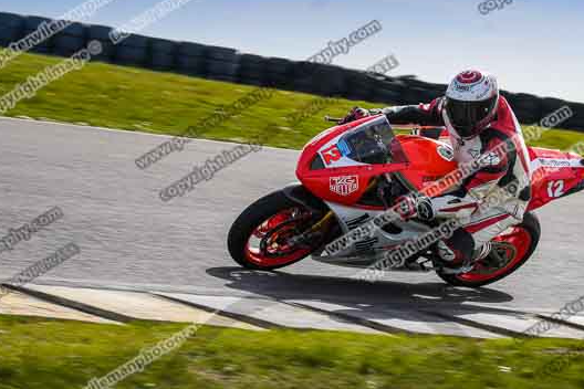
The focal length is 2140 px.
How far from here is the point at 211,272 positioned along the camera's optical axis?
50.7 ft

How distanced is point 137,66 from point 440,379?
89.7 feet

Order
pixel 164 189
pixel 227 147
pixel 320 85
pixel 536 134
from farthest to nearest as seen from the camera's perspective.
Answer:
pixel 320 85, pixel 536 134, pixel 227 147, pixel 164 189

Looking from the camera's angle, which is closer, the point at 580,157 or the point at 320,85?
the point at 580,157

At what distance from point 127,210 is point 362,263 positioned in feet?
10.5

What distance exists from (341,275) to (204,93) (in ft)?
57.2

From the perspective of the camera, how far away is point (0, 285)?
44.1 ft

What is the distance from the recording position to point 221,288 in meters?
14.7

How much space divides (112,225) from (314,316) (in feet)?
11.5

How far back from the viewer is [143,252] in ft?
52.2

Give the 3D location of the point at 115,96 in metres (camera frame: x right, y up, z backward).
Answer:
(-2.54, 1.41, -30.88)

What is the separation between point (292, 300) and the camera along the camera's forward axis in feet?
47.8

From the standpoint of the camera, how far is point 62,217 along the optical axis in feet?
55.5

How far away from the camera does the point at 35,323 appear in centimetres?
1198

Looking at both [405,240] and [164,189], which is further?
[164,189]

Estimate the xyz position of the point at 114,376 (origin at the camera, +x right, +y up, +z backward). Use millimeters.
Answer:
(-860, -882, -10425)

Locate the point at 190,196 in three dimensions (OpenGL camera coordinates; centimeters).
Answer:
(-94, -2, -1994)

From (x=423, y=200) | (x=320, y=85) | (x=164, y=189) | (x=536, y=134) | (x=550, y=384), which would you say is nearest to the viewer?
(x=550, y=384)

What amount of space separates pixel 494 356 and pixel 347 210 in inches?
117

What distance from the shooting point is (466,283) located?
16.8 meters

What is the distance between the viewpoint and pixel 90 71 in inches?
1340

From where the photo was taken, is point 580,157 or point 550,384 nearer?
point 550,384

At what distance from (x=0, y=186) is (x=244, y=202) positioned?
2868 millimetres
